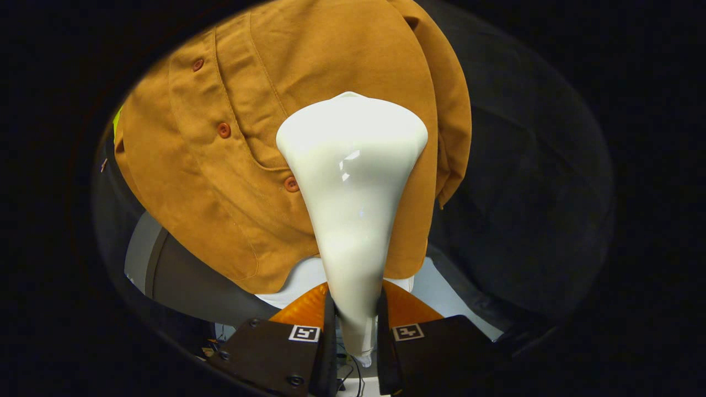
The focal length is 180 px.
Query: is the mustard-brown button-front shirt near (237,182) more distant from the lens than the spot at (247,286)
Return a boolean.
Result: False
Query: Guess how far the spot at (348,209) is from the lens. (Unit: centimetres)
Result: 11.0 centimetres.
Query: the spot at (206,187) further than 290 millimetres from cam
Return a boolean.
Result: False
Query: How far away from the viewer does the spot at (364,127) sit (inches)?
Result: 4.1 inches.
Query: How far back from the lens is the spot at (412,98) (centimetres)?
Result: 11.3 centimetres.
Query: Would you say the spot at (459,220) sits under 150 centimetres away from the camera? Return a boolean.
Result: True
